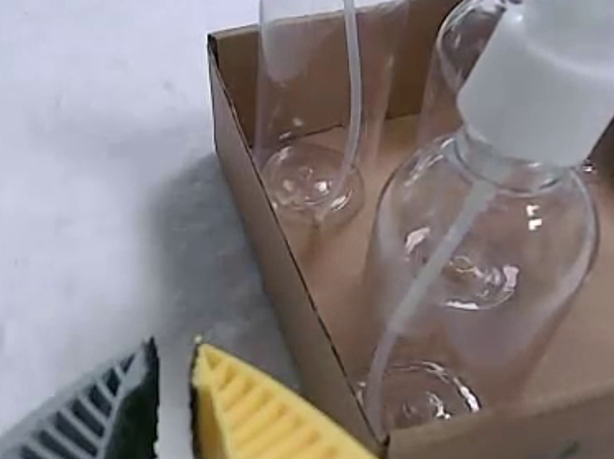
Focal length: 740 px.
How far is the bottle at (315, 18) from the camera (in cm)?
22.3
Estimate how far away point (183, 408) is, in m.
0.230
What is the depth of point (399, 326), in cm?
18.0
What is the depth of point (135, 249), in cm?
27.4
